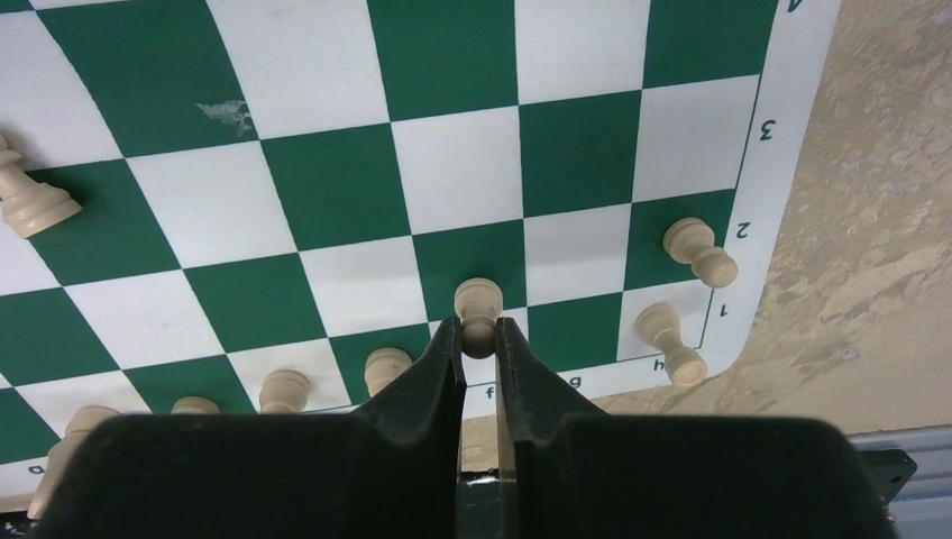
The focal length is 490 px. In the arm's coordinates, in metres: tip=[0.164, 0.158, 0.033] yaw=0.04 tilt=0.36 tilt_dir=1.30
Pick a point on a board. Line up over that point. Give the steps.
Board: at (322, 157)
Spot straight below the gripper: (475, 303)
Error right in the image ≈ -0.042 m
Error up in the image ≈ 0.048 m
Image right, in the arm's axes = (cos(yaw), sin(yaw)) = (cos(0.04), sin(0.04)) = (0.999, 0.040)
Image up, in the arm's axes = (-sin(yaw), cos(yaw)) = (-0.040, 0.999)
Move = error right * image right + error up * image up = -0.042 * (0.999, 0.040) + 0.048 * (-0.040, 0.999) = (-0.044, 0.046) m
Target = tip + move = (0.164, 0.158) + (-0.044, 0.046) = (0.120, 0.204) m
Distance to move = sqrt((-0.044)^2 + 0.046^2) = 0.064 m
Lined up to begin with (within 0.02 m)? 0.064 >= 0.02, so no
